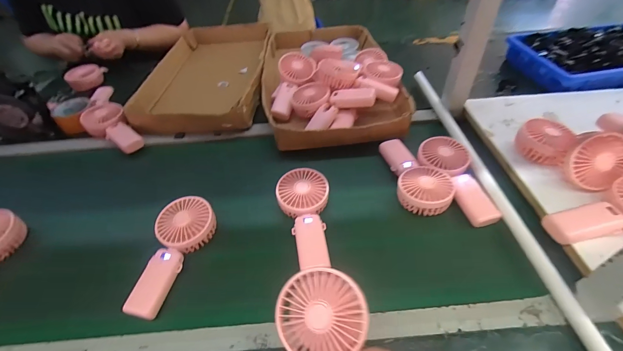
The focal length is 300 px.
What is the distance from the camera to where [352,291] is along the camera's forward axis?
0.288 m

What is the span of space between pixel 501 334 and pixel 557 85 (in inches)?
24.39

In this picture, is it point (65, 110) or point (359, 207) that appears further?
point (65, 110)

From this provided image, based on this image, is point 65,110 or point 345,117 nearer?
point 345,117

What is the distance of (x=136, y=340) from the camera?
0.389m

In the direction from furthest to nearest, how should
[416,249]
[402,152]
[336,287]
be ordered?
[402,152] → [416,249] → [336,287]

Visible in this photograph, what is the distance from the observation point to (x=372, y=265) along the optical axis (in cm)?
51.8

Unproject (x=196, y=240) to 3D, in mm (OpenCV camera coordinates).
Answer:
(-176, 100, 461)

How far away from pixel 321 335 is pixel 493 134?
51.0 cm

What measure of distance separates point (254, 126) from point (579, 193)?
614 mm

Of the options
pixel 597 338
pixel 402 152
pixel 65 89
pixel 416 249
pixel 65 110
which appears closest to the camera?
pixel 597 338

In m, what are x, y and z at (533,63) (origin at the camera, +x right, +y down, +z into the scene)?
(0.552, -0.279, 0.751)

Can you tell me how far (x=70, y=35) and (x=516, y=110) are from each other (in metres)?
1.190

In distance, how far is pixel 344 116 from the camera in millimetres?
635

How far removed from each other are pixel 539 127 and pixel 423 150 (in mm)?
196

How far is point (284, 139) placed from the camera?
59.3 centimetres

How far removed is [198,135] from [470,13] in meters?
0.599

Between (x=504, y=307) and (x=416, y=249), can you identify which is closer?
(x=504, y=307)

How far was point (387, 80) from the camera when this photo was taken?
2.259 ft

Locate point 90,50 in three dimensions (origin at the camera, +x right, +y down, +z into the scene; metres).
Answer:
(-0.633, -0.358, 0.863)

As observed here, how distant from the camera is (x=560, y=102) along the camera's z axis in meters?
0.648

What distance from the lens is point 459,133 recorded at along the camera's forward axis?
0.597m

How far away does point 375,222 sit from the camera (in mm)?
538
